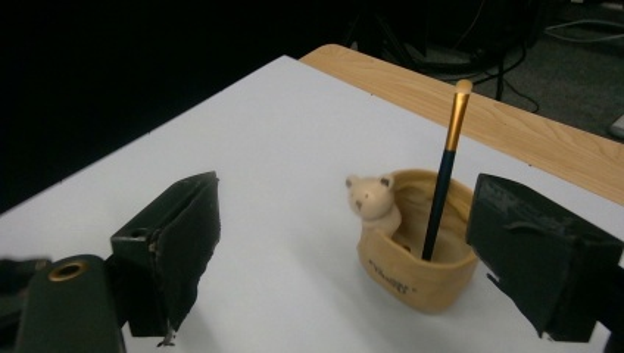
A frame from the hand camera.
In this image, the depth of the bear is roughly 18.5 cm.
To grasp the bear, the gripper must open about 2.5 cm.
